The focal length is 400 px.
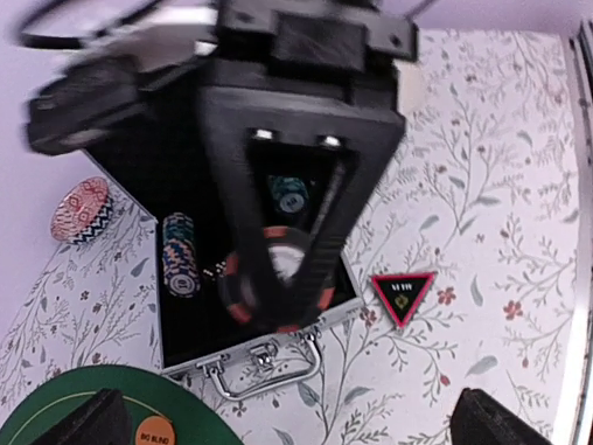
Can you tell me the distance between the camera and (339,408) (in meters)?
0.312

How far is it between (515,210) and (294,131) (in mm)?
324

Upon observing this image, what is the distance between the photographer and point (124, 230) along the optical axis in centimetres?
54.5

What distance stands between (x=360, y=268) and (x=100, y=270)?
36.2 cm

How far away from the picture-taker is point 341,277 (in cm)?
35.9

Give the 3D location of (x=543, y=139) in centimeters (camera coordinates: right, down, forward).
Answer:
(28.9, -9.5, 39.8)

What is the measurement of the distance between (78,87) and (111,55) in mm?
17

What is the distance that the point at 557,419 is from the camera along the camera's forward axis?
24.1 cm

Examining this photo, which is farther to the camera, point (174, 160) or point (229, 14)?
point (174, 160)

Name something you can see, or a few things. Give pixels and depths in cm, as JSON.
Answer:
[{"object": "silver case", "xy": [258, 363], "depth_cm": 35.9}]

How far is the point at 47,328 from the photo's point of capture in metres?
0.482

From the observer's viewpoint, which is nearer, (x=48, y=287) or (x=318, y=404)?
(x=318, y=404)

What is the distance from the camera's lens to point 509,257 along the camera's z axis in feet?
1.105

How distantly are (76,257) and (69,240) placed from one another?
64 mm

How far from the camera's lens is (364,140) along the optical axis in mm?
129

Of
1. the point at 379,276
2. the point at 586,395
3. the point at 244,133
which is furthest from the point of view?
the point at 379,276

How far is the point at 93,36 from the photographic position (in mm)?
122

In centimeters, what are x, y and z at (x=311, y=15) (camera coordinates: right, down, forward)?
(0.4, -5.9, 10.4)
